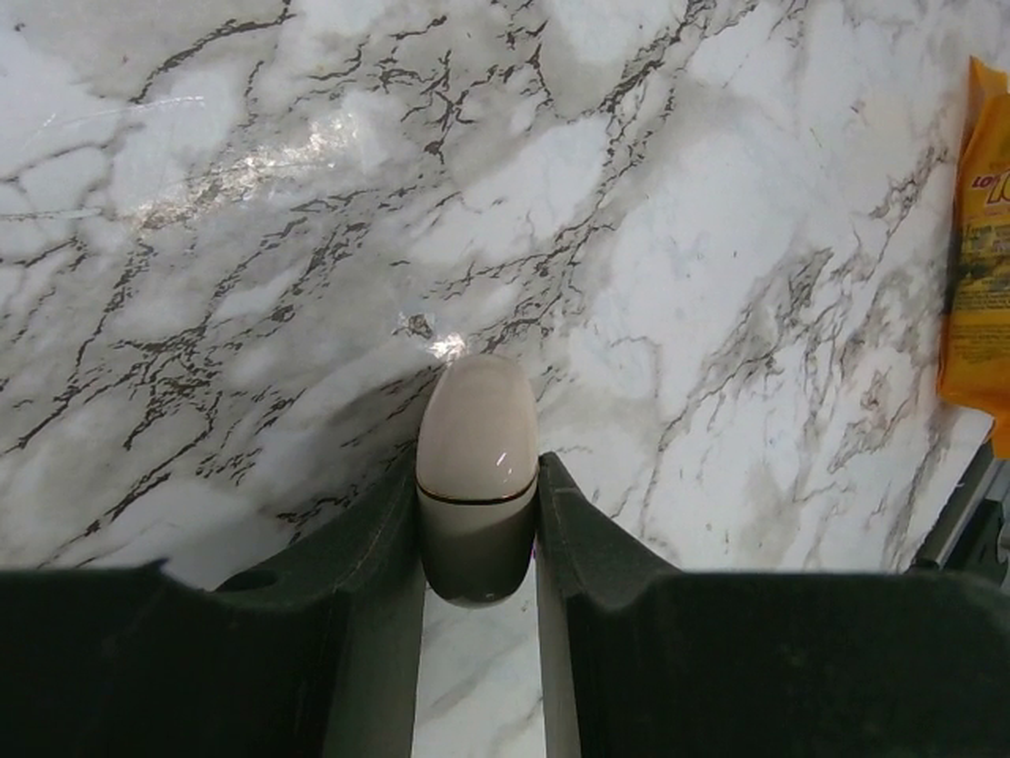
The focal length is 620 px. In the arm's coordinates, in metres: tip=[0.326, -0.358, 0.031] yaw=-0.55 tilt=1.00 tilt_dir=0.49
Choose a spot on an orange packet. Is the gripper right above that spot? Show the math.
Orange packet: pixel (972, 379)
Spot straight below the gripper: (452, 456)
Gap right in the image ~ 0.331 m
Gap up in the image ~ 0.008 m
Image right, in the arm's axes = (cos(yaw), sin(yaw)) = (cos(-0.55), sin(-0.55)) = (0.853, -0.523)
Image up, in the arm's axes = (-sin(yaw), cos(yaw)) = (0.523, 0.853)
Move = gap right * image right + gap up * image up = 0.331 * (0.853, -0.523) + 0.008 * (0.523, 0.853) = (0.287, -0.166) m
Goal = tip + move = (0.326, -0.358) + (0.287, -0.166) = (0.613, -0.524) m
Distance to move = sqrt(0.287**2 + (-0.166)**2) = 0.332 m
Lined up (within 0.02 m)? 0.332 >= 0.02, so no
